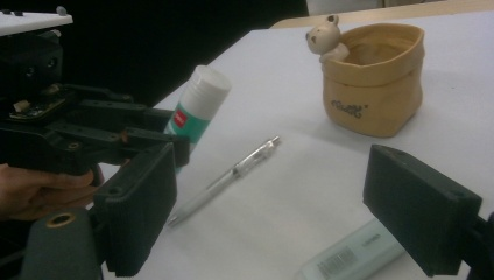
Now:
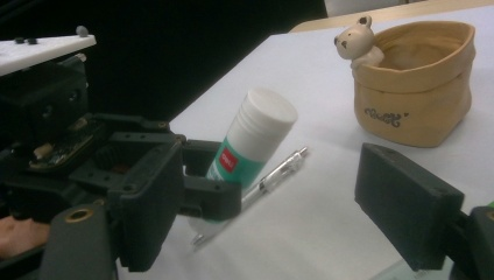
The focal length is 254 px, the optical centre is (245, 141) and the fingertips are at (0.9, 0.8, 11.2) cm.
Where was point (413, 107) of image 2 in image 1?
[371, 100]
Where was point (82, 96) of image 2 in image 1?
[58, 64]
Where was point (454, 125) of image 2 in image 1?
[408, 118]
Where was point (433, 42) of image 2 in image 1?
[392, 43]
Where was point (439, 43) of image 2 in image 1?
[397, 44]
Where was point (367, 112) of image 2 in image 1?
[333, 104]
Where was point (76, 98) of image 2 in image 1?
[53, 65]
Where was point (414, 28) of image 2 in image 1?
[376, 29]
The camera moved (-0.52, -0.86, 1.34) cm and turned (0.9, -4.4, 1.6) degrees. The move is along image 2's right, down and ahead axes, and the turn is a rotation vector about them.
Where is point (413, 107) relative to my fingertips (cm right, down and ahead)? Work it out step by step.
Same point in image 1: (371, 100)
Lens distortion: small
Without the rotation = (371, 100) rotated by (-0.9, 4.4, -1.6) degrees = (395, 99)
Shift in x = 395 - 413 = -18 px
Pixels from centre = 395 - 245 = 150 px
Depth = (focal length * move right - pixels from centre * move ahead) / shift = (254 * (-0.52) - 150 * 1.34) / (-18) = (-132.08 - 201) / (-18) = -333.08 / (-18) = 18.5 cm
Right of the camera = (x - centre x) * depth / focal length = (413 - 245) * 18.5 / 254 = 12.2 cm
Down from the camera = (y - centre y) * depth / focal length = (107 - 141) * 18.5 / 254 = -2.5 cm
Offset = (right, down, depth) - fingertips = (12.2, -2.5, 18.5) - (0.9, 0.8, 11.2) = (11.3, -3.3, 7.3) cm
Between the fingers? no
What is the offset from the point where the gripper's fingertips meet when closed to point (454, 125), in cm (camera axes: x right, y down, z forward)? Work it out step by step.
Same point in image 1: (408, 118)
Lens distortion: small, but the point shifts too little to triangulate reliably
Depth ~ 19.6 cm
Right of the camera ~ 16.3 cm
Down from the camera ~ -1.2 cm
Offset = (right, down, depth) - fingertips = (16.3, -1.2, 19.6) - (0.9, 0.8, 11.2) = (15.4, -2.0, 8.4) cm
Between the fingers? no
